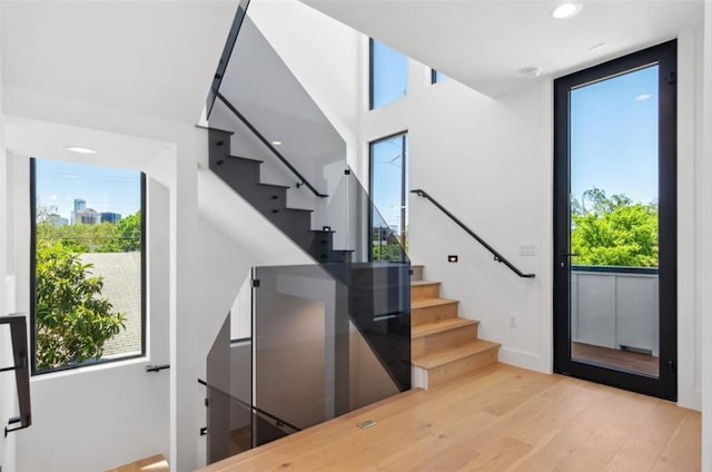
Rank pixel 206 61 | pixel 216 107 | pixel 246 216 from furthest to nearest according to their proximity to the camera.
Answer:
pixel 246 216 → pixel 216 107 → pixel 206 61

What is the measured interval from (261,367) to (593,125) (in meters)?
3.56

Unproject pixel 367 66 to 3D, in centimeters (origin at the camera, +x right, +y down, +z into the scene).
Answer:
(20, -289, 632)

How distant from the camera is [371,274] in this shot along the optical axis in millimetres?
3379

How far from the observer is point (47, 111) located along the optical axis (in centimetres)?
238

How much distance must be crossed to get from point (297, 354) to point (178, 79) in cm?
226

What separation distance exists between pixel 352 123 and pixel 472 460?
5.20 m

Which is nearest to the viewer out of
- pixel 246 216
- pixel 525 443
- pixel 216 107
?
pixel 525 443

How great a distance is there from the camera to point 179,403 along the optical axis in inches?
115

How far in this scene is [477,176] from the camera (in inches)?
167

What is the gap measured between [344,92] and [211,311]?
4036 mm

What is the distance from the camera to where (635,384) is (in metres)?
3.08

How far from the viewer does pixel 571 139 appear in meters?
3.52

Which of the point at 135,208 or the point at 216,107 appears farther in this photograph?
the point at 135,208

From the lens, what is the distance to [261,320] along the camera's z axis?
2783mm

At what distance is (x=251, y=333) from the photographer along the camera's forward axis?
278 centimetres

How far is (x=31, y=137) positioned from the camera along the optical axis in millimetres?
2676

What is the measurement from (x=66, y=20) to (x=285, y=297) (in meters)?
2.20

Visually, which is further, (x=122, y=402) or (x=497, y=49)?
(x=122, y=402)

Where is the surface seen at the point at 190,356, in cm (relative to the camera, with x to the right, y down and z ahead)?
(-135, 98, 302)

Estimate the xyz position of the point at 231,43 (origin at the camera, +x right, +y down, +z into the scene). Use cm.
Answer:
(-108, -167, 324)

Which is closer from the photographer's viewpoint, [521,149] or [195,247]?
[195,247]

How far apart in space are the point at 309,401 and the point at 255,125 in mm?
2527
